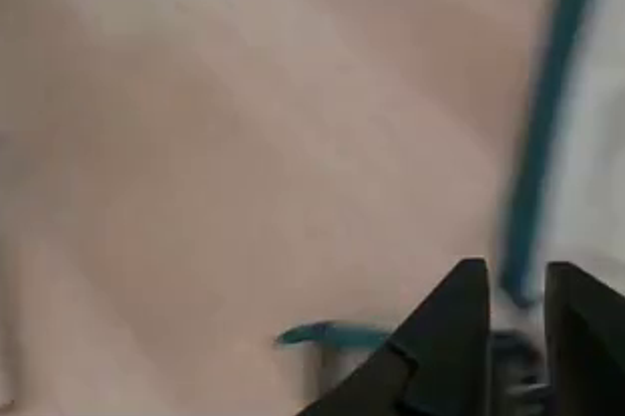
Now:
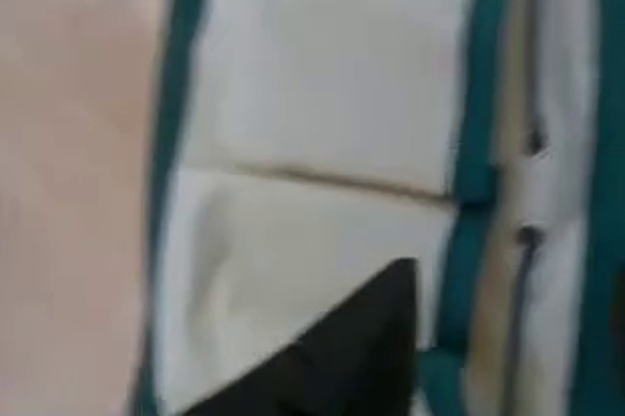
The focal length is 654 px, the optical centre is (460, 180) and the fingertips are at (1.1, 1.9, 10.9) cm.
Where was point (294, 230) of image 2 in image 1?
out of view
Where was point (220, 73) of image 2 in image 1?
out of view
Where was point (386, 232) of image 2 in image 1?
out of view
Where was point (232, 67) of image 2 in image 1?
out of view
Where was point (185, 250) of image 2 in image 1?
[592, 129]
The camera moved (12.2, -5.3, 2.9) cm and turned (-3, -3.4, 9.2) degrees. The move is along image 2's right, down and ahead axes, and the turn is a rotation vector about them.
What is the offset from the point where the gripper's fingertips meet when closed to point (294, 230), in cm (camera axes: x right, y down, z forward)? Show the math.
In image 1: out of view, so can't triangulate
Depth by eye ≈ 17.3 cm
Right of the camera = (x - centre x) × depth / focal length = (294 - 460) × 17.3 / 654 = -4.4 cm
Down from the camera = (y - centre y) × depth / focal length = (230 - 180) × 17.3 / 654 = 1.3 cm
Offset = (right, down, depth) - fingertips = (-4.4, 1.3, 17.3) - (1.1, 1.9, 10.9) = (-5.5, -0.6, 6.4) cm
Between the fingers? no
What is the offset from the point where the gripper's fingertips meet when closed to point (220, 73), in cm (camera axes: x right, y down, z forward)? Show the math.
In image 1: out of view, so can't triangulate
Depth by eye ≈ 18.4 cm
Right of the camera = (x - centre x) × depth / focal length = (220 - 460) × 18.4 / 654 = -6.8 cm
Down from the camera = (y - centre y) × depth / focal length = (73 - 180) × 18.4 / 654 = -3.0 cm
Offset = (right, down, depth) - fingertips = (-6.8, -3.0, 18.4) - (1.1, 1.9, 10.9) = (-7.9, -4.9, 7.5) cm
Between the fingers? no
